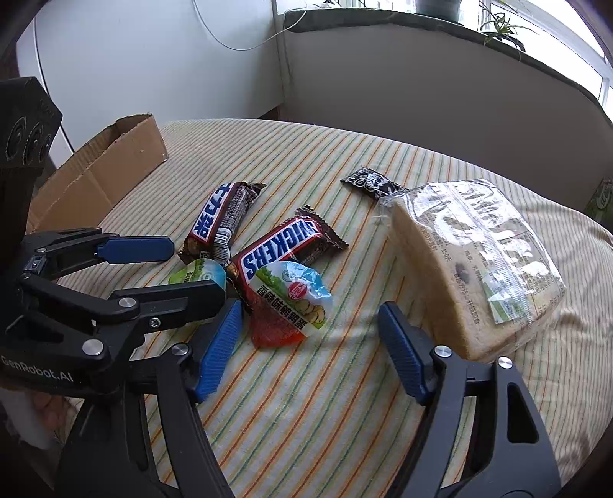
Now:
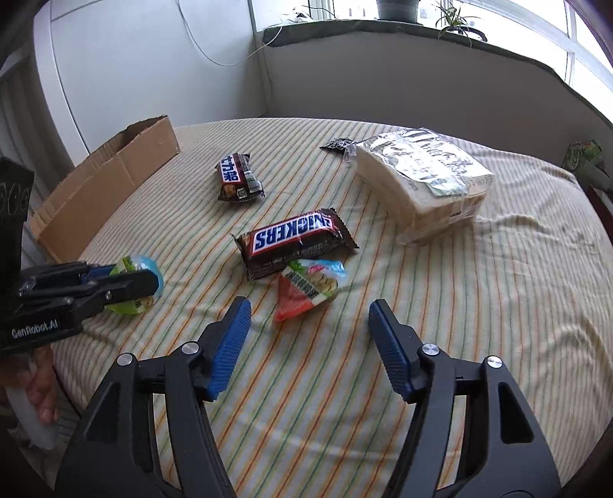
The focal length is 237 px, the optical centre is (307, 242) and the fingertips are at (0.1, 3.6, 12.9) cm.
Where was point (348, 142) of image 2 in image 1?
[379, 180]
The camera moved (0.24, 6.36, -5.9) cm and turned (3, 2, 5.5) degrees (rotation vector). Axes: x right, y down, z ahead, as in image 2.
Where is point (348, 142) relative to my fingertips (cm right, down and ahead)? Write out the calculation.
In image 1: (379, 180)
Lens distortion: too large to triangulate
Estimated depth ≈ 24.6 cm
Right of the camera ≈ 4.5 cm
Down from the camera ≈ -11.2 cm
Offset = (right, down, depth) - fingertips = (4.5, -11.2, 24.6) - (0.1, 3.6, 12.9) = (4.4, -14.8, 11.7) cm
Is that point where the fingertips would close? no
